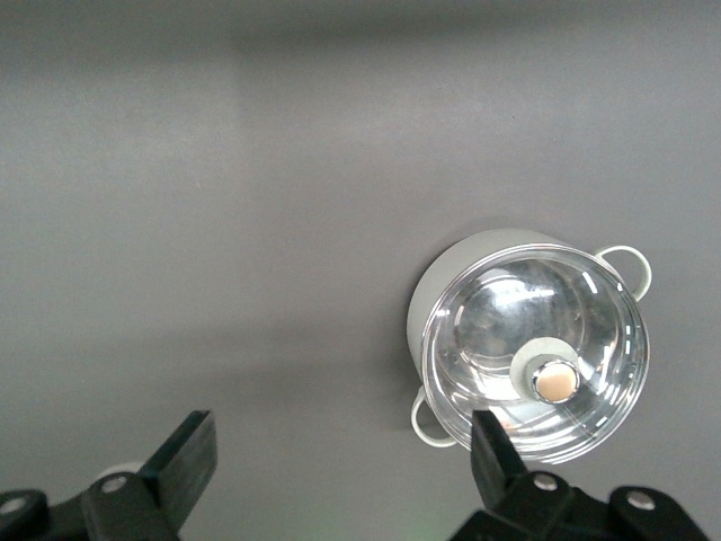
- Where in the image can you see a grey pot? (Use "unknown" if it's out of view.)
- 524,355
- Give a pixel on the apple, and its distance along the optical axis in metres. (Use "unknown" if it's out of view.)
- unknown
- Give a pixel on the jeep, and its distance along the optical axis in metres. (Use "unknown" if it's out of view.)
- unknown
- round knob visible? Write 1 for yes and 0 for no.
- 1
